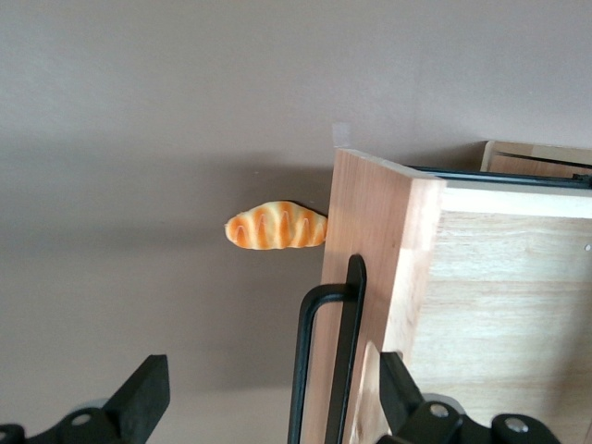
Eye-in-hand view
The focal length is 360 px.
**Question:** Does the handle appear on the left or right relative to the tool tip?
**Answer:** Right.

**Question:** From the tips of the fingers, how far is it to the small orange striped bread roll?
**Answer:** 28.5 cm.

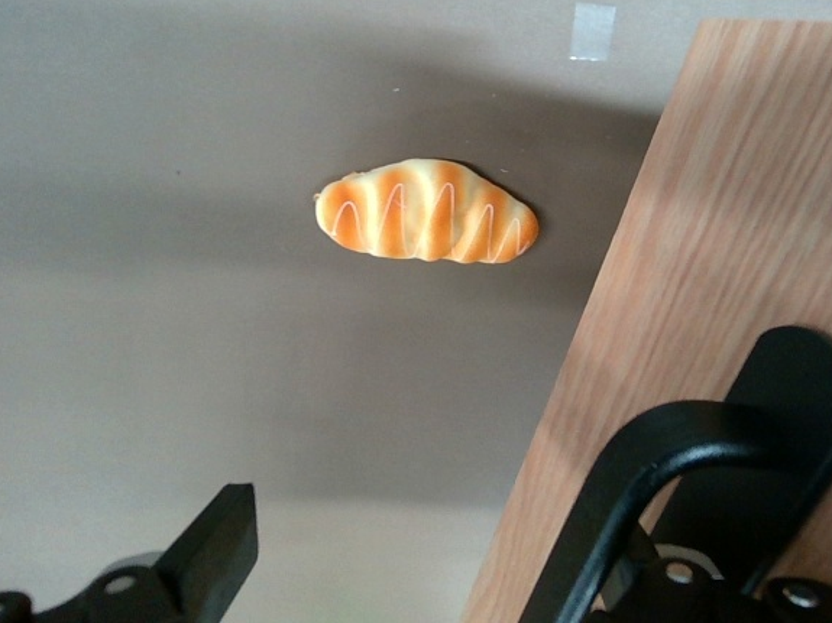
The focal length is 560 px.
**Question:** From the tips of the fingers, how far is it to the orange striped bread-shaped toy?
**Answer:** 18.4 cm.

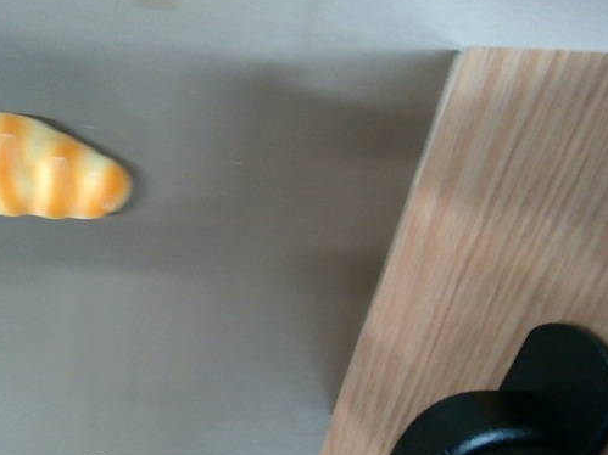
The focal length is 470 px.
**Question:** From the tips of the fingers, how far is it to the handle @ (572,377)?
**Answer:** 10.1 cm.

